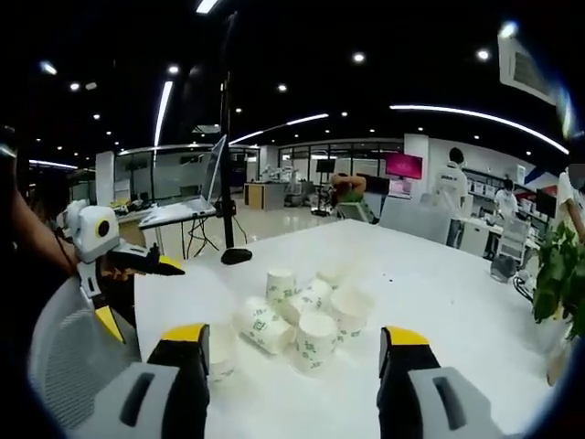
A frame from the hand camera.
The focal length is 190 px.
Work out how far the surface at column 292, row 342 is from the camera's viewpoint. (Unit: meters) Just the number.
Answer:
0.290
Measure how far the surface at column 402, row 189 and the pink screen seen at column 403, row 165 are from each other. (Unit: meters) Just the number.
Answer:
0.411
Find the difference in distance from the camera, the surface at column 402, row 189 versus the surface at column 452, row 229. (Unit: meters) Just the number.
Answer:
0.909
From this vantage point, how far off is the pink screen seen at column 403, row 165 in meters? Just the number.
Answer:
2.486
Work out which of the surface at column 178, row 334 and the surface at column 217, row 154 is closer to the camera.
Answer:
surface at column 178, row 334
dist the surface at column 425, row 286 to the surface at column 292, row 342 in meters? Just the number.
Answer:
0.420
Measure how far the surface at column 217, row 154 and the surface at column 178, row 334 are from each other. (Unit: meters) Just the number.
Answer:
0.665
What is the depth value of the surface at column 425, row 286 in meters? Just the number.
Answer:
0.452
